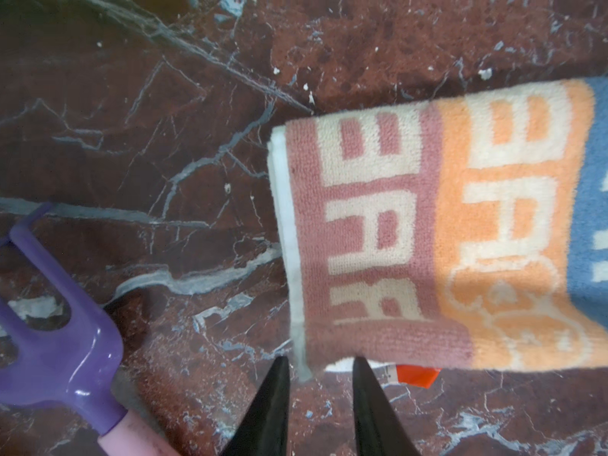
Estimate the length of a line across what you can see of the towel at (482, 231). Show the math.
Physical span ≈ 11.1 cm
Edges: (476, 93), (489, 368)
Span in pixels = √((489 − 476)² + (368 − 93)²) = 275 px
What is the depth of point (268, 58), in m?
0.123
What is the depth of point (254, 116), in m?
0.127
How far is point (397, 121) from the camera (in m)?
0.104
